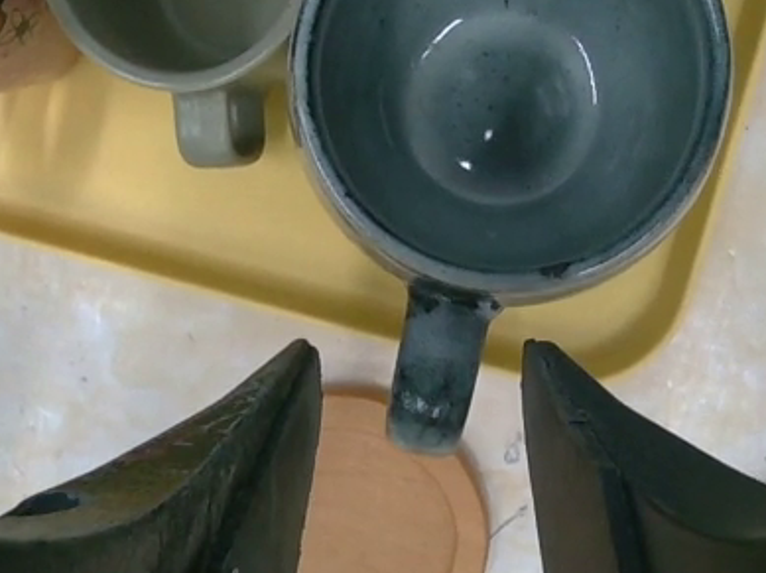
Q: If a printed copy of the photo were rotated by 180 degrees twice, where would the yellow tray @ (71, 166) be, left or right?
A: left
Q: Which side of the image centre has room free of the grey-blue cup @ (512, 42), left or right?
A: left
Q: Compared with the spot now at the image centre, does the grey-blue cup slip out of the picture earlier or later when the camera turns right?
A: later
